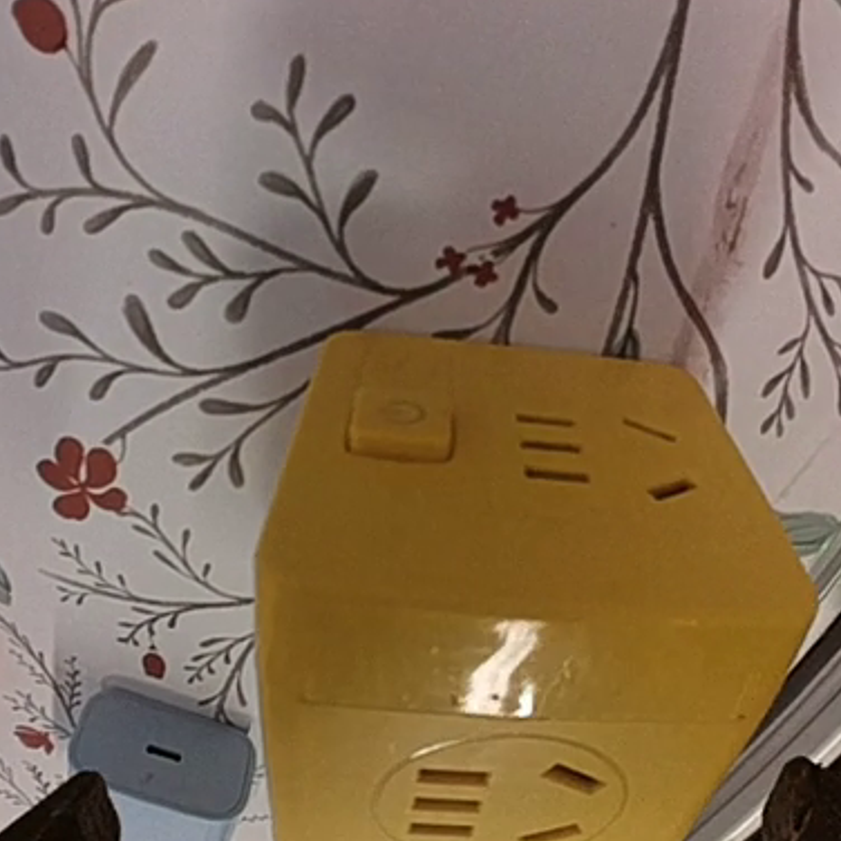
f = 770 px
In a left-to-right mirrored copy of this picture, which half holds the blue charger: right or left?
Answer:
right
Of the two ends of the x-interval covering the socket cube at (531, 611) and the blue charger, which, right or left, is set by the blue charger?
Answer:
left
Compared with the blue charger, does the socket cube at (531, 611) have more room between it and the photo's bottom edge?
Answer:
yes
